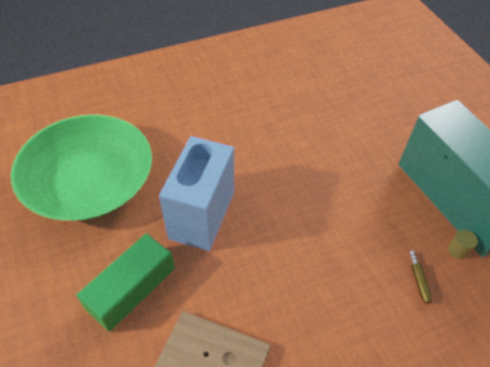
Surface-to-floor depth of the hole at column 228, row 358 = 0.3 cm
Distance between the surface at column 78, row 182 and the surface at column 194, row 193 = 14.8 cm
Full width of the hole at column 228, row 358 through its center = 1.0 cm
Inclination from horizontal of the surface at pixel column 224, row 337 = 0 deg
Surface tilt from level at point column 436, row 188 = 90 deg
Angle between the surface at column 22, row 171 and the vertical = 36 deg
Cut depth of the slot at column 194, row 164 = 2.0 cm
